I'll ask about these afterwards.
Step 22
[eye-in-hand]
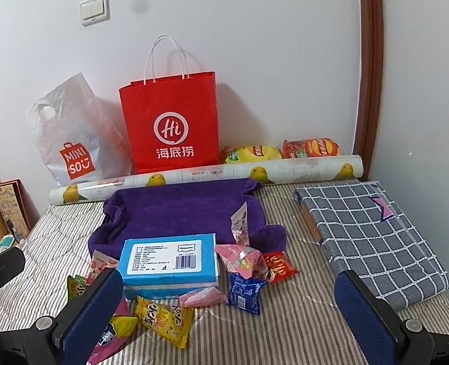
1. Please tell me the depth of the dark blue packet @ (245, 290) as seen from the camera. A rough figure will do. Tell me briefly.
I'd estimate 13 inches.
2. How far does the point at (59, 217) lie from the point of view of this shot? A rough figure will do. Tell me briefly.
The point at (59, 217) sits about 22 inches away.
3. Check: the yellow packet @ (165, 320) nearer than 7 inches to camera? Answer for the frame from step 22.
no
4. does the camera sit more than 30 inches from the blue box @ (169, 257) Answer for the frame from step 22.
no
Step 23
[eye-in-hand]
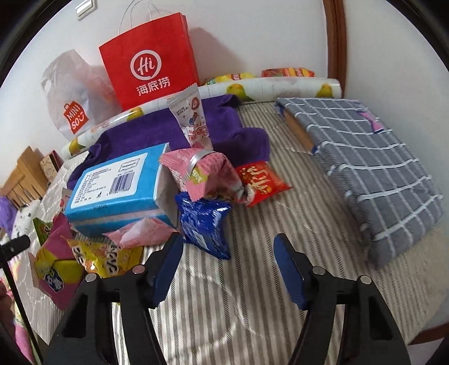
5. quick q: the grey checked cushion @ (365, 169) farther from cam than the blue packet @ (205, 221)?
yes
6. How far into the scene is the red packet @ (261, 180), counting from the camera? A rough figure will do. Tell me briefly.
7 inches.
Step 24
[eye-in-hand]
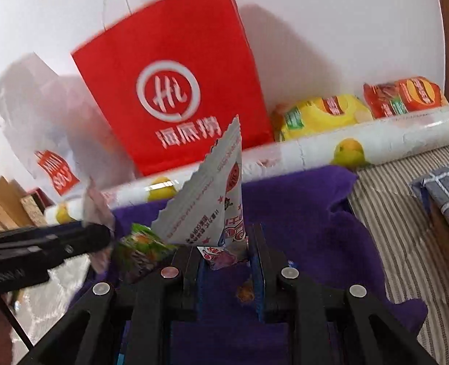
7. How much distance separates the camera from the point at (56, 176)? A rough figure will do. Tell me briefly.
Its depth is about 14 inches.
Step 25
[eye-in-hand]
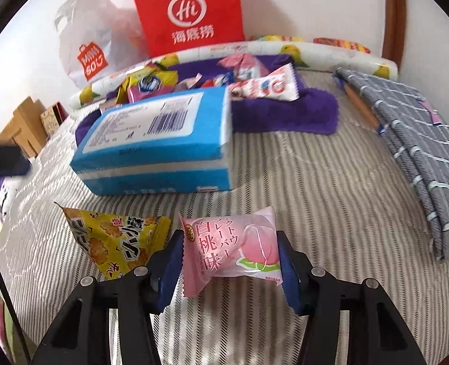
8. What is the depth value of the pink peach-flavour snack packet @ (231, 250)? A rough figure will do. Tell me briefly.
Roughly 4 inches.
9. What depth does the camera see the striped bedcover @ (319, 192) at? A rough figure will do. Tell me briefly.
6 inches, roughly.
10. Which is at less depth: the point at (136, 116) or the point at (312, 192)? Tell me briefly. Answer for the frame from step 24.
The point at (312, 192) sits closer.
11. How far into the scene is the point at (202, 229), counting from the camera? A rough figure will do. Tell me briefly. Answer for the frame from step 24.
Maybe 3 inches.
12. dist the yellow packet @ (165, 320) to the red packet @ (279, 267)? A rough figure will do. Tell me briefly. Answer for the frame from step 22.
It's about 8 inches.
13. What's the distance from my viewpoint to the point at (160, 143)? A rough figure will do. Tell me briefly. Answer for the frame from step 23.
Approximately 12 inches.
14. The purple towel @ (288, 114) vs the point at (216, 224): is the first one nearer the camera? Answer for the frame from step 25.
no
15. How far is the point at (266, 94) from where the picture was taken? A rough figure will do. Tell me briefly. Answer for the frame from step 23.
I'd say 14 inches.
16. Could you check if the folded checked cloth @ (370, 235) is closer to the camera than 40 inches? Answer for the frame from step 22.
yes
